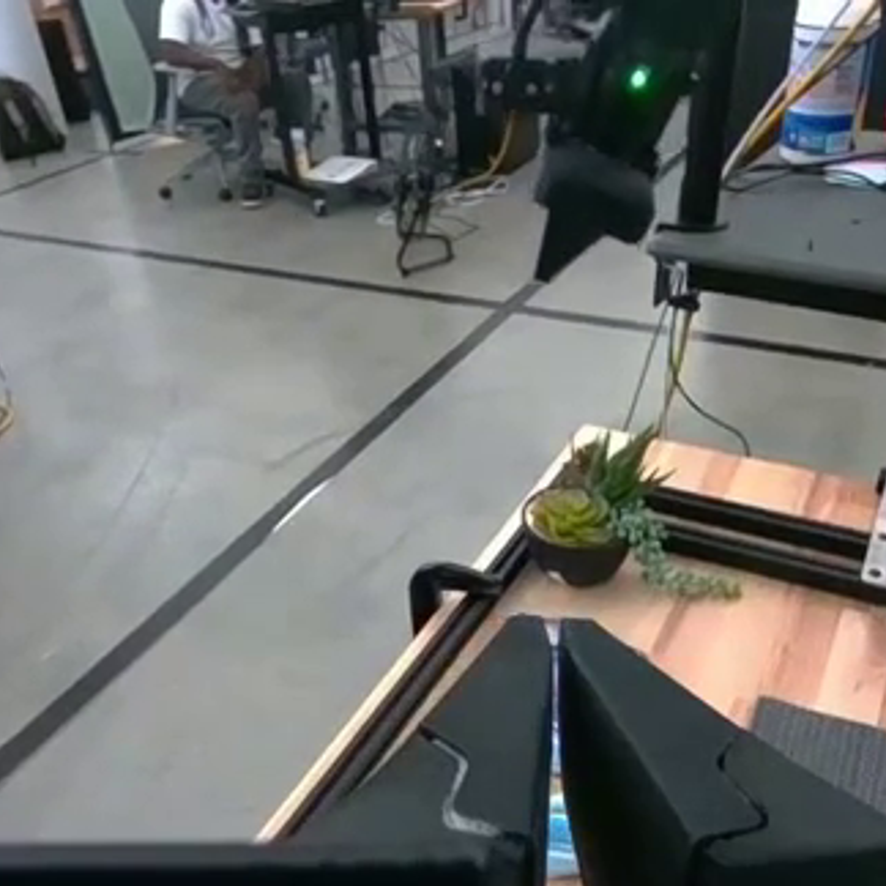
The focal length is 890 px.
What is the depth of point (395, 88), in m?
4.767
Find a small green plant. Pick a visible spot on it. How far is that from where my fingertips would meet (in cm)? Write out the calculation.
Where the fingertips would meet: pixel (551, 654), depth: about 11.0 cm
Small green plant: pixel (567, 515), depth: about 76.4 cm
Forward = object depth - fingertip depth = 76.4 - 11.0 = 65.4 cm
Right of the fingertips: about 7.4 cm
Down from the fingertips: about -0.6 cm
Total distance = sqrt(forward^2 + right^2 + down^2) = sqrt(65.4^2 + 7.4^2 + (-0.6)^2) = 65.8 cm
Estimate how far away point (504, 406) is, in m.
2.726
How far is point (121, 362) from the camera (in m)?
3.192
